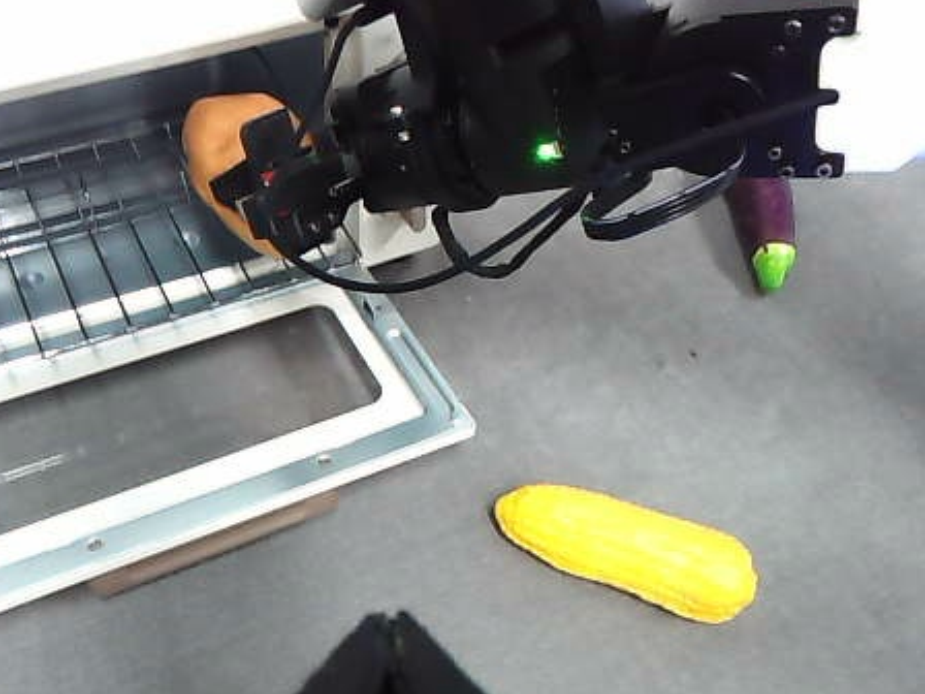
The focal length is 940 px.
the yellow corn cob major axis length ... 5 inches
